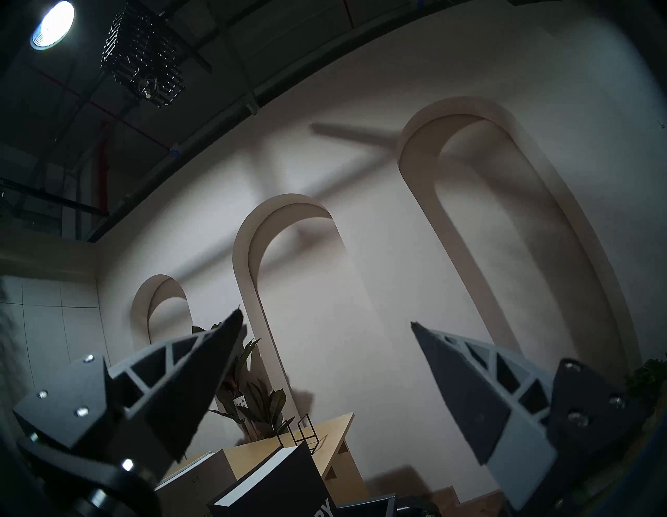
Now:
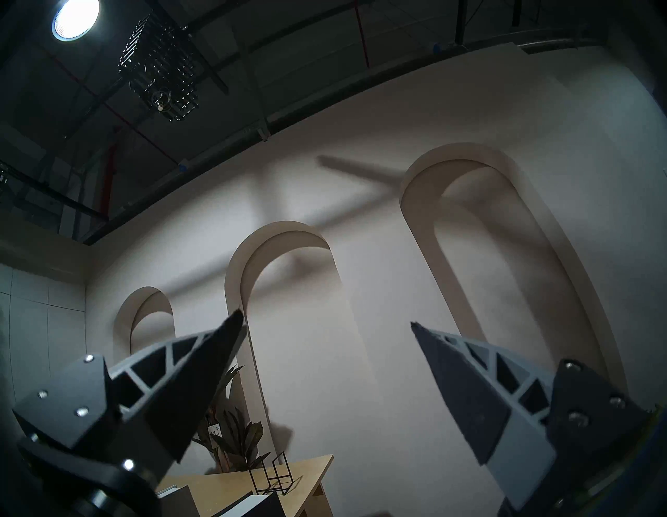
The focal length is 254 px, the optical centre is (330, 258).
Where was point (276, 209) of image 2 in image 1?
[274, 184]
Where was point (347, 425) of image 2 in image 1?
[364, 385]
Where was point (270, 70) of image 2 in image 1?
[251, 42]
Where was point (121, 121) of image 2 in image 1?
[107, 115]
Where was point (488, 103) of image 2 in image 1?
[480, 56]
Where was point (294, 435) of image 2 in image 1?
[315, 398]
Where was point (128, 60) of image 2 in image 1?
[110, 54]
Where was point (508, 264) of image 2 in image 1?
[510, 217]
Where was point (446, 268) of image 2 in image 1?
[449, 226]
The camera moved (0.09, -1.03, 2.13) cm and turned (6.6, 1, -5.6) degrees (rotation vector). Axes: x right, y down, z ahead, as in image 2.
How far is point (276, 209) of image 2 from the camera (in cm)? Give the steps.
Same point in image 1: (274, 184)
Lens distortion: small
Without the rotation = (274, 184) rotated by (-6.6, -1, 5.6) degrees = (277, 209)
Shift in x = 277 - 276 = 1 px, too small to triangulate
Estimated depth ≈ 179.6 cm
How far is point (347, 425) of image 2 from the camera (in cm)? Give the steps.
Same point in image 1: (364, 385)
Lens distortion: too large to triangulate
Estimated depth ≈ 142.0 cm
